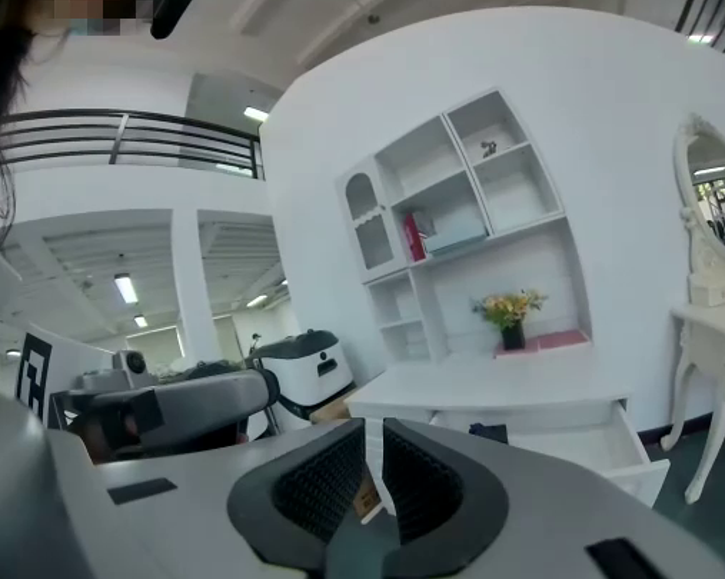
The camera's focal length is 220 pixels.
Operator: Could you estimate how far the flower pot at (509,315) is from the camera?
Robot: 742 mm
Operator: Could you estimate how far the spot at (285,258) is from the camera?
Robot: 2082 mm
Operator: Could you estimate how far the spot at (406,339) is from the camera?
Robot: 1306 mm
Operator: Could you estimate how far the spot at (433,313) is from the camera?
Robot: 1089 mm
Operator: Could you estimate how far the spot at (222,339) is from the camera?
Robot: 5342 mm
